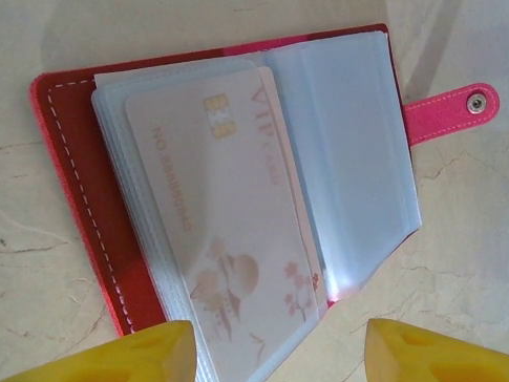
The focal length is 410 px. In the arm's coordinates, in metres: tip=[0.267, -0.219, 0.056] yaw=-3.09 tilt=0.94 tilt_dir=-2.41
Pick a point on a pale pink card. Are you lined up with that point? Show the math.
Pale pink card: pixel (220, 196)
Going straight down, the gripper lands at: (209, 323)
Error right in the picture ≈ 0.003 m
Error up in the picture ≈ 0.034 m
Picture right, in the arm's axes = (cos(yaw), sin(yaw)) = (cos(-3.09), sin(-3.09)) = (-0.999, -0.052)
Picture up, in the arm's axes = (-sin(yaw), cos(yaw)) = (0.052, -0.999)
Move = error right * picture right + error up * picture up = 0.003 * (-0.999, -0.052) + 0.034 * (0.052, -0.999) = (-0.001, -0.034) m
Target = tip + move = (0.267, -0.219) + (-0.001, -0.034) = (0.266, -0.253) m
Distance to move = sqrt((-0.001)^2 + (-0.034)^2) = 0.034 m
Lined up (within 0.02 m)? 0.034 >= 0.02, so no
